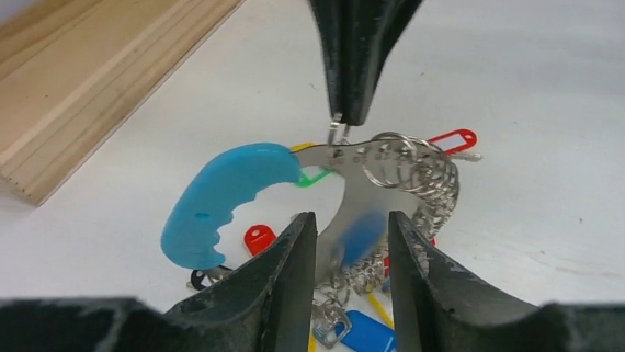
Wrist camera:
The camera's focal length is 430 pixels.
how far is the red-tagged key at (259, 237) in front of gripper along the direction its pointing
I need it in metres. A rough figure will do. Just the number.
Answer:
0.09
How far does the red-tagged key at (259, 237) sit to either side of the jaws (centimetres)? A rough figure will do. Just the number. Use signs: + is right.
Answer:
-7
